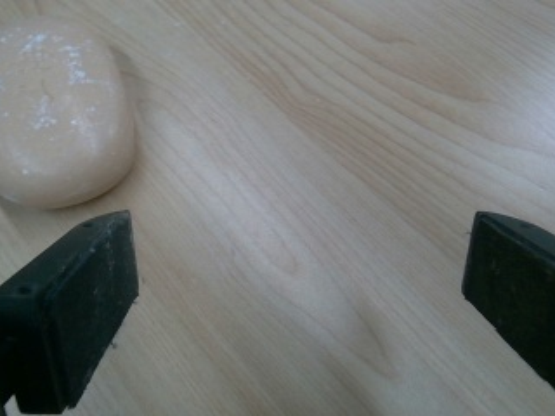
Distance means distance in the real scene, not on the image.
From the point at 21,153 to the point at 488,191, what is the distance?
0.586 feet

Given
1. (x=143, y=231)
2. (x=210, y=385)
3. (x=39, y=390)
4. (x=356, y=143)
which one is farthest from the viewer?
(x=356, y=143)

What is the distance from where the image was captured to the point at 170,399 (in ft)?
0.386

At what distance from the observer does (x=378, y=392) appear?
12.2 centimetres

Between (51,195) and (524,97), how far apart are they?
0.694ft

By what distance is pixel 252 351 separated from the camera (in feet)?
0.412

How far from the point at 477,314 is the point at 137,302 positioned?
0.395 feet

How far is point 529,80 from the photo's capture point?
0.189m

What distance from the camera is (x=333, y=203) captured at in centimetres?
15.2

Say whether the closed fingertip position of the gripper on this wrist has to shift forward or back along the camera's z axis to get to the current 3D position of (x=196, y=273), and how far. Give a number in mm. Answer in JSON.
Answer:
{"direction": "forward", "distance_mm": 24}

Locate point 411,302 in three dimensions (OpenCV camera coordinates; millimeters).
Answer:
(48, 34, 136)

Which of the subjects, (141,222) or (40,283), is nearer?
(40,283)

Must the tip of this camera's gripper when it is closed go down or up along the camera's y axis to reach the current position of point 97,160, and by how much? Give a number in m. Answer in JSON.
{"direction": "up", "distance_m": 0.023}

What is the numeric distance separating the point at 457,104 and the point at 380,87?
0.120 feet

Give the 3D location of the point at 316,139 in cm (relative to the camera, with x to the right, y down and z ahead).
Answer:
(1.7, -3.0, 16.6)

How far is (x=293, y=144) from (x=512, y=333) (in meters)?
0.109

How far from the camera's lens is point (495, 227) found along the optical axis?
0.270 feet

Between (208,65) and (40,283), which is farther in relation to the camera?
(208,65)

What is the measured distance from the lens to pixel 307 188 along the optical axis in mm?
154

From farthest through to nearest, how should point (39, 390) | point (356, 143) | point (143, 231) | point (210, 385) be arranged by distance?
point (356, 143) → point (143, 231) → point (210, 385) → point (39, 390)

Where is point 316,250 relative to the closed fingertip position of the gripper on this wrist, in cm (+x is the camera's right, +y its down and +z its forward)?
(0.8, 1.0, 3.0)

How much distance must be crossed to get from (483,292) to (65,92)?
147 millimetres

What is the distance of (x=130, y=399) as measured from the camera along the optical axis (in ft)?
0.384

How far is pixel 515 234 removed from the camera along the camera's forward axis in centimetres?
7.8

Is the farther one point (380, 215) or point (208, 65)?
point (208, 65)

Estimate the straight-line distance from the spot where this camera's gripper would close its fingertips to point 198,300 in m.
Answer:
0.047

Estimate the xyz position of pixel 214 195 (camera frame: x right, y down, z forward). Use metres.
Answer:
(-0.025, -0.005, 0.151)
